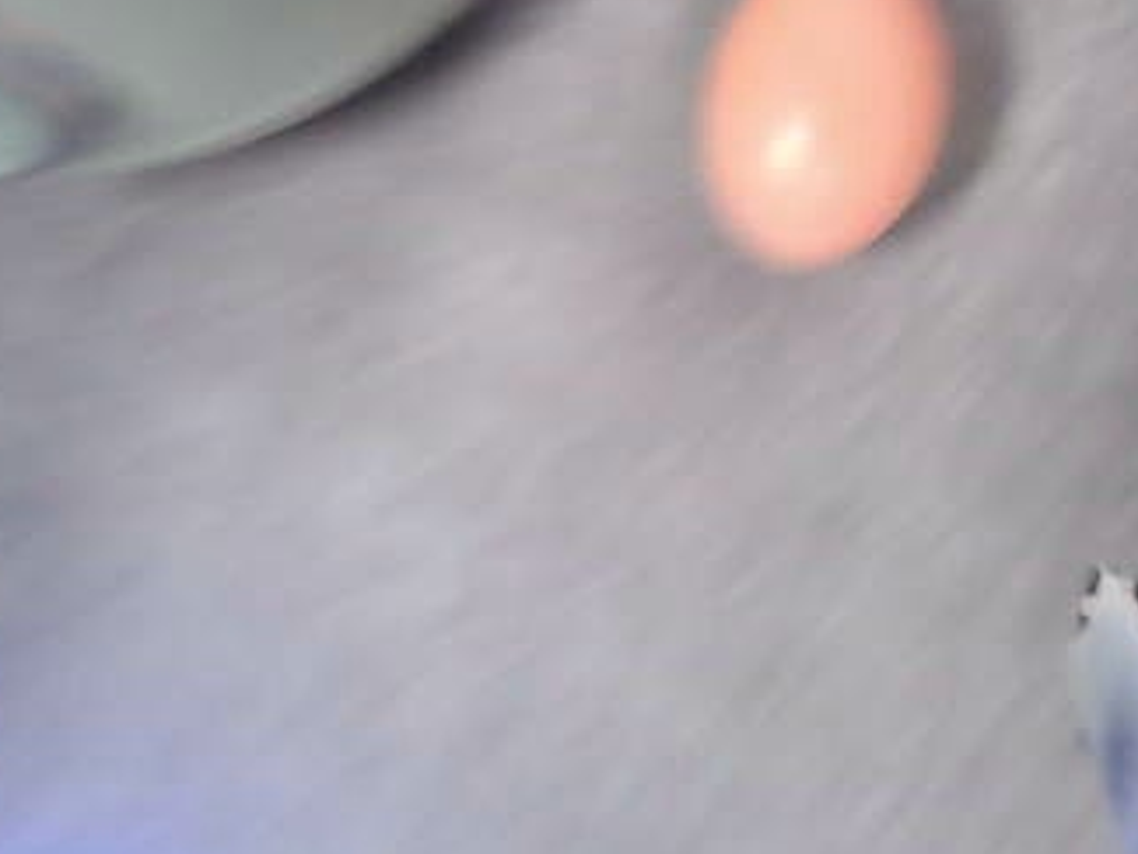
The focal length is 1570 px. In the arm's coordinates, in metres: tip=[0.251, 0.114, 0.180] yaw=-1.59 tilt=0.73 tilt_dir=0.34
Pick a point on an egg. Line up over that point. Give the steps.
Egg: at (824, 124)
Spot straight below the gripper: (801, 711)
Offset right in the image ≈ 0.013 m
Offset up in the image ≈ 0.097 m
Image right, in the arm's axes = (cos(yaw), sin(yaw)) = (cos(-1.59), sin(-1.59)) = (-0.019, -1.000)
Image up, in the arm's axes = (-sin(yaw), cos(yaw)) = (1.000, -0.019)
Move = offset right × image right + offset up × image up = 0.013 × (-0.019, -1.000) + 0.097 × (1.000, -0.019) = (0.097, -0.015) m
Goal = tip + move = (0.251, 0.114) + (0.097, -0.015) = (0.348, 0.099) m
Distance to move = √(0.097² + (-0.015)²) = 0.098 m
Lined up already (within 0.02 m)? 0.098 ≥ 0.02, so no
